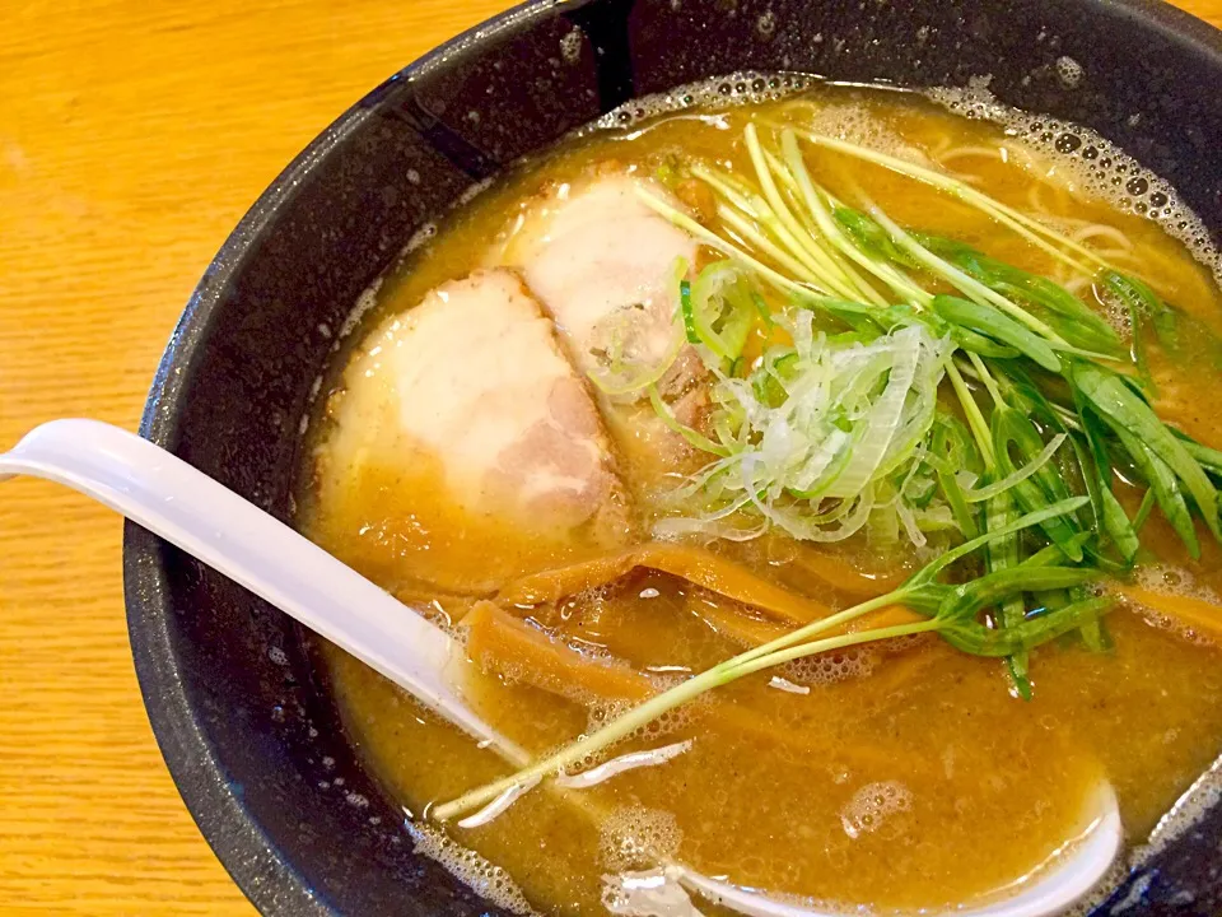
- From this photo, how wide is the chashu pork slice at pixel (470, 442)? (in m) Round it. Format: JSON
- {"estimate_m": 0.05}
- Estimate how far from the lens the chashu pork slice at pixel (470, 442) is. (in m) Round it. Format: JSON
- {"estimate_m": 0.21}
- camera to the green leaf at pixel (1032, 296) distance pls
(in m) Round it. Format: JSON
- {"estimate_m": 0.20}
